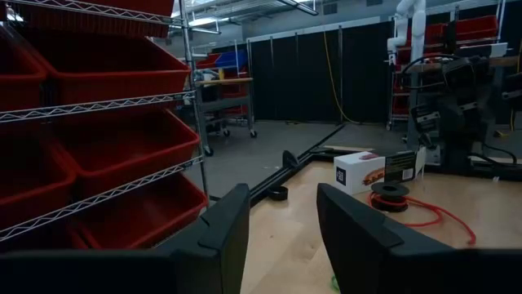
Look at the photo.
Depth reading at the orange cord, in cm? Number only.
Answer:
47.3
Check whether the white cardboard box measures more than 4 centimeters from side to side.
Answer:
yes
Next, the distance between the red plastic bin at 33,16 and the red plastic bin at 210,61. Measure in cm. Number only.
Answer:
396.7
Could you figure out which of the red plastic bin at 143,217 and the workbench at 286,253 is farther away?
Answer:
red plastic bin
